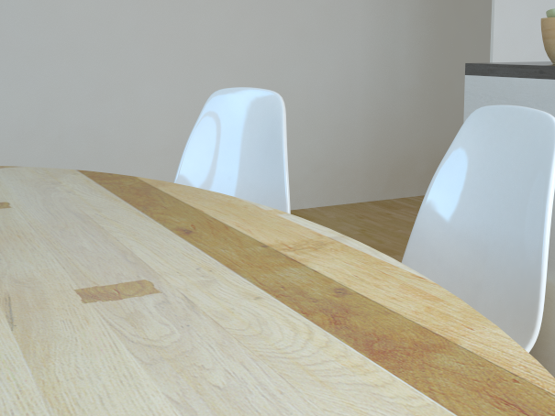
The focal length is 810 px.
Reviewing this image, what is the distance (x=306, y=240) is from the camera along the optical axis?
4.03 feet

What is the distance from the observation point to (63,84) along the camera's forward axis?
4.36 m

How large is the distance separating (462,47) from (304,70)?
1.20 metres

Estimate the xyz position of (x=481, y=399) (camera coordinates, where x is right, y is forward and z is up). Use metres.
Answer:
(0.17, 0.67, -0.16)

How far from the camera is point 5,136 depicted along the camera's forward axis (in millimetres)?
4290

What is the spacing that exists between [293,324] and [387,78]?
448cm

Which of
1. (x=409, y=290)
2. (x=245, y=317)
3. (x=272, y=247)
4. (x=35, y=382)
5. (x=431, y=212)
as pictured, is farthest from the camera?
(x=431, y=212)

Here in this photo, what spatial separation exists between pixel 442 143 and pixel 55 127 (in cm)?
253

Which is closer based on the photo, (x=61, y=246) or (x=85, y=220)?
(x=61, y=246)

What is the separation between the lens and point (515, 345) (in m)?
0.78

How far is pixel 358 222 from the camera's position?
4687 millimetres

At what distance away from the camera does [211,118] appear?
230cm

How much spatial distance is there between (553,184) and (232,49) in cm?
353

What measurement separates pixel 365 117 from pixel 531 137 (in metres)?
3.73

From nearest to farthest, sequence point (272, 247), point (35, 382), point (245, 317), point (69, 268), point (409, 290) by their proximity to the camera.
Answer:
point (35, 382), point (245, 317), point (409, 290), point (69, 268), point (272, 247)

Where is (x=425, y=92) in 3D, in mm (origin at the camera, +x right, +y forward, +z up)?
(977, 5326, 768)

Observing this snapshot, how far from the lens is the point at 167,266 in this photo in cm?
110

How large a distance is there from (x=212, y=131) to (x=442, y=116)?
340cm

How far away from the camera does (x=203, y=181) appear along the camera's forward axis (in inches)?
90.8

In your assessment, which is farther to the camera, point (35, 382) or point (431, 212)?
point (431, 212)

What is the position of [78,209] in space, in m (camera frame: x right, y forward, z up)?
(-0.36, 1.50, 0.00)

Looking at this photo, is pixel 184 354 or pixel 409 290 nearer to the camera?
pixel 184 354

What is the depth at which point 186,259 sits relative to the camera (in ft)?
3.72
